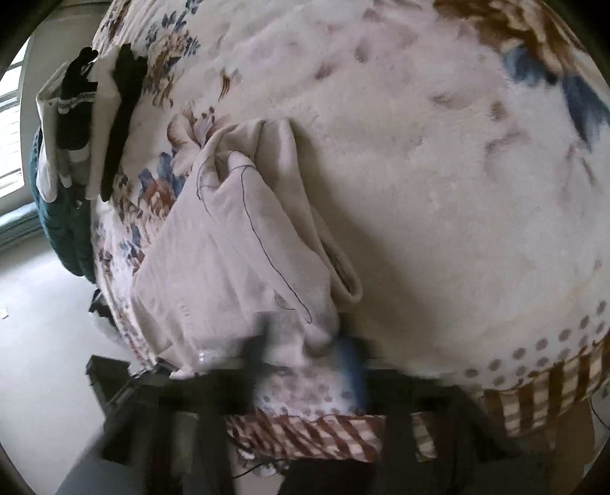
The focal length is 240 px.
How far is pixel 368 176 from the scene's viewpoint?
128 millimetres

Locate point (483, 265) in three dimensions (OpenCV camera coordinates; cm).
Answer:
(10.2, 0.4, 10.6)

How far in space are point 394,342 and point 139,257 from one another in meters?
0.421

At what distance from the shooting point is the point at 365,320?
0.157 metres

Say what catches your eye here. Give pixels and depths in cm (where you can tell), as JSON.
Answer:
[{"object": "blanket", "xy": [458, 190], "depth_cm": 10.3}, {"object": "teal cloth", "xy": [61, 229]}]

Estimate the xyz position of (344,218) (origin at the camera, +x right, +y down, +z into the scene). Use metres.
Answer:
(0.025, -0.024, 0.143)

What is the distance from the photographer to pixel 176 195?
235mm

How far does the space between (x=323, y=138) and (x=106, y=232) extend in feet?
2.118

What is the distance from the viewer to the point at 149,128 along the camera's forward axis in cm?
23.9

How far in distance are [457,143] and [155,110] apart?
340 mm

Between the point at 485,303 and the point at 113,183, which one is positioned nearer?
the point at 485,303

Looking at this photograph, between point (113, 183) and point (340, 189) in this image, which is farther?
point (113, 183)

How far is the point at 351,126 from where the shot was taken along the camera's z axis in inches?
4.82

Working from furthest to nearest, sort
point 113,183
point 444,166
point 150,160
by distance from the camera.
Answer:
point 113,183 > point 150,160 > point 444,166

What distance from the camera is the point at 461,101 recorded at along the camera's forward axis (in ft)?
0.275

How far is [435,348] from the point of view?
134 millimetres

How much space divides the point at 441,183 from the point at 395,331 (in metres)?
0.100

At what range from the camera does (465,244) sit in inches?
4.29
